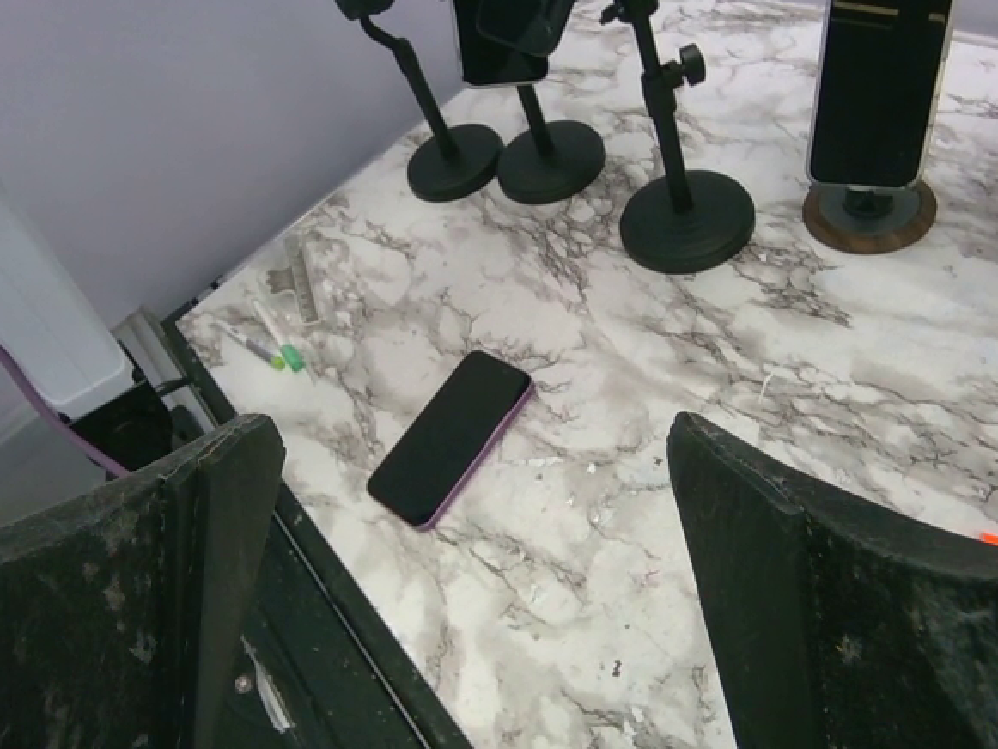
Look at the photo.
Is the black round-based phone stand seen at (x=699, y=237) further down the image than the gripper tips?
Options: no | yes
no
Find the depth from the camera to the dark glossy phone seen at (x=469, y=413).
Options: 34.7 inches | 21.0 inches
21.0 inches
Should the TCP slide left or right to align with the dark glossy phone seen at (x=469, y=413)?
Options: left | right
left
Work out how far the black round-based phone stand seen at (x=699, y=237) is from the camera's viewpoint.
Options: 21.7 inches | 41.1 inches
21.7 inches
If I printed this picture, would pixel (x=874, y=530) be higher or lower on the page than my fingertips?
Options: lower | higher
lower
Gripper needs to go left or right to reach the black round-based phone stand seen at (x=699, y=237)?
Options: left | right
right
